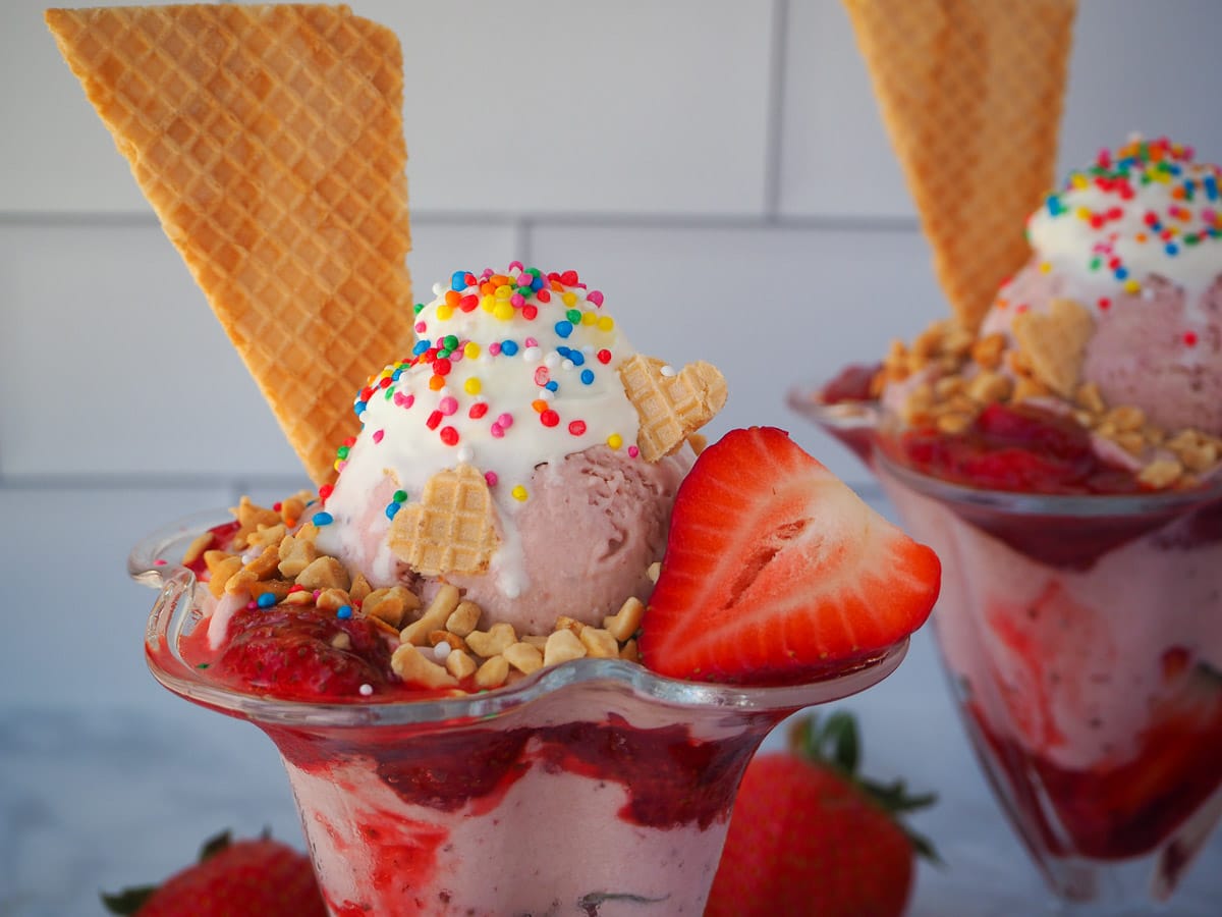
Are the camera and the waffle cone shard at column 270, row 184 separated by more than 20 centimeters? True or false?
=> True
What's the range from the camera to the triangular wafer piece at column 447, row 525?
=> It's 24.2 centimeters away.
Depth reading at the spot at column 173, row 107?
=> The camera is 26.8 centimeters from the spot at column 173, row 107.
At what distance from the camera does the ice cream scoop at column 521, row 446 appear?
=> It's 24.9 centimeters away.
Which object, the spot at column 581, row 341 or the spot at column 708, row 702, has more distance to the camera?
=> The spot at column 581, row 341 is further away.
